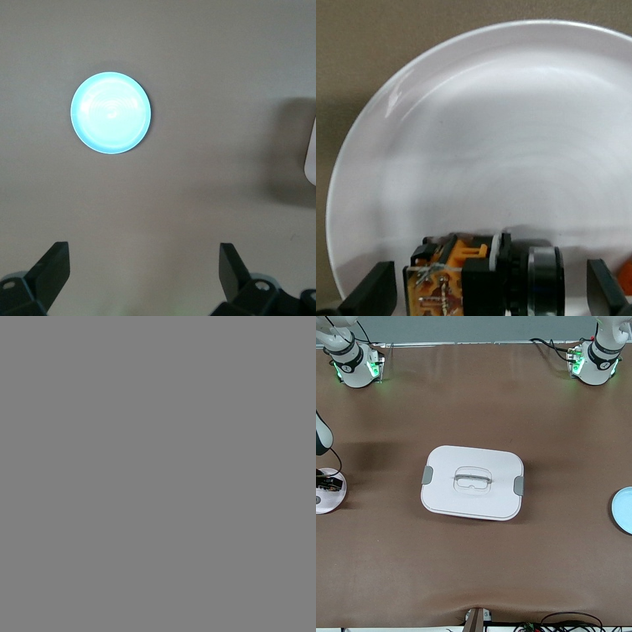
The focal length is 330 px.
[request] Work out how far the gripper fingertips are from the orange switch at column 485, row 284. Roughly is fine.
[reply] Right now, the orange switch at column 485, row 284 is 3 cm from the gripper tips.
